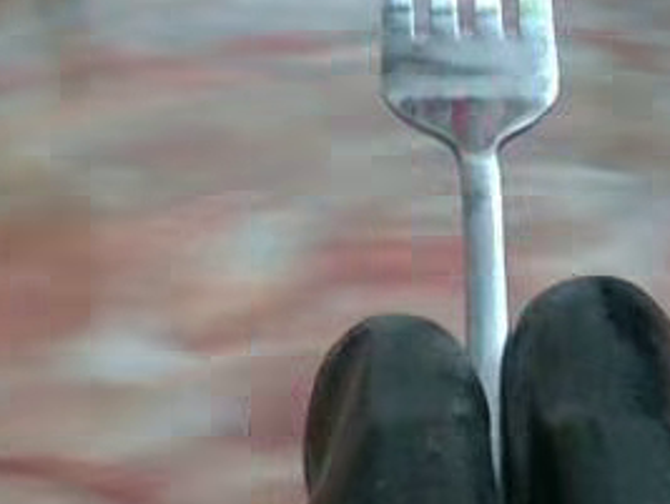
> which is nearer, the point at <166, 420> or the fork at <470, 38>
The fork at <470, 38>
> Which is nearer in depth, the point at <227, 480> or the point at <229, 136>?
The point at <227, 480>
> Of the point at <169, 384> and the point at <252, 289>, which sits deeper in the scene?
The point at <252, 289>
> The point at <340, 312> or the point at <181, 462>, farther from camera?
The point at <340, 312>
